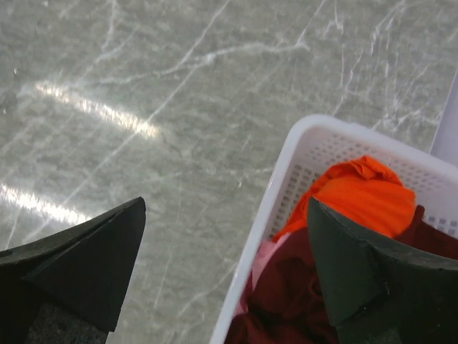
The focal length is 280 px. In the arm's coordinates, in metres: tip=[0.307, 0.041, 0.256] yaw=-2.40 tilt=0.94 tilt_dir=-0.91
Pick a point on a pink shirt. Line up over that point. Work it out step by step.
Pink shirt: pixel (262, 260)
Where the gripper would land: (213, 194)
Offset right in the image ≈ 0.058 m
Offset up in the image ≈ -0.077 m
Image right, in the arm's axes = (cos(yaw), sin(yaw)) = (cos(-2.40), sin(-2.40)) = (-0.737, -0.675)
Image up, in the arm's axes = (-sin(yaw), cos(yaw)) = (0.675, -0.737)
Move = offset right * image right + offset up * image up = 0.058 * (-0.737, -0.675) + (-0.077) * (0.675, -0.737) = (-0.095, 0.018) m
Goal = tip + move = (0.307, 0.041) + (-0.095, 0.018) = (0.212, 0.059) m
Length of the move = sqrt((-0.095)^2 + 0.018^2) = 0.097 m
Lined up before the move (within 0.02 m)? 0.097 >= 0.02, so no
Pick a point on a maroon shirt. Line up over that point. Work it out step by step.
Maroon shirt: pixel (286, 297)
Where the gripper would land: (213, 194)
Offset right in the image ≈ 0.082 m
Offset up in the image ≈ -0.115 m
Image right, in the arm's axes = (cos(yaw), sin(yaw)) = (cos(-2.40), sin(-2.40)) = (-0.737, -0.675)
Image up, in the arm's axes = (-sin(yaw), cos(yaw)) = (0.675, -0.737)
Move = offset right * image right + offset up * image up = 0.082 * (-0.737, -0.675) + (-0.115) * (0.675, -0.737) = (-0.138, 0.029) m
Goal = tip + move = (0.307, 0.041) + (-0.138, 0.029) = (0.169, 0.070) m
Length of the move = sqrt((-0.138)^2 + 0.029^2) = 0.141 m
Lined up before the move (within 0.02 m)? 0.141 >= 0.02, so no
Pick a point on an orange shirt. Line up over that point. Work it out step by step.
Orange shirt: pixel (361, 196)
Where the gripper would land: (213, 194)
Offset right in the image ≈ 0.174 m
Offset up in the image ≈ -0.001 m
Image right, in the arm's axes = (cos(yaw), sin(yaw)) = (cos(-2.40), sin(-2.40)) = (-0.737, -0.675)
Image up, in the arm's axes = (-sin(yaw), cos(yaw)) = (0.675, -0.737)
Move = offset right * image right + offset up * image up = 0.174 * (-0.737, -0.675) + (-0.001) * (0.675, -0.737) = (-0.129, -0.117) m
Goal = tip + move = (0.307, 0.041) + (-0.129, -0.117) = (0.178, -0.076) m
Length of the move = sqrt((-0.129)^2 + (-0.117)^2) = 0.174 m
Lined up before the move (within 0.02 m)? 0.174 >= 0.02, so no
